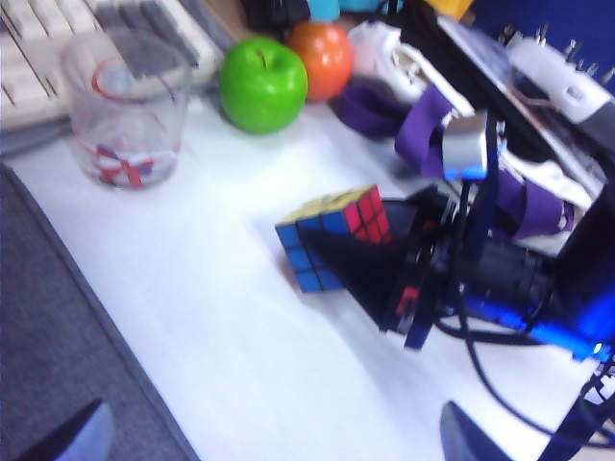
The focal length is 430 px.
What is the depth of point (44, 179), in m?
0.314
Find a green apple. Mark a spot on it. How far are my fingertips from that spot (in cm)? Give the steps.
Where the fingertips would meet: pixel (272, 406), depth: about 9.5 cm
Green apple: pixel (263, 76), depth: about 36.2 cm
Forward = object depth - fingertip depth = 36.2 - 9.5 = 26.7 cm
Right of the fingertips: about -3.4 cm
Down from the fingertips: about -16.7 cm
Total distance = sqrt(forward^2 + right^2 + down^2) = sqrt(26.7^2 + (-3.4)^2 + (-16.7)^2) = 31.7 cm
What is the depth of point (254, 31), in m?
0.457
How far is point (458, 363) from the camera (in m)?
0.347
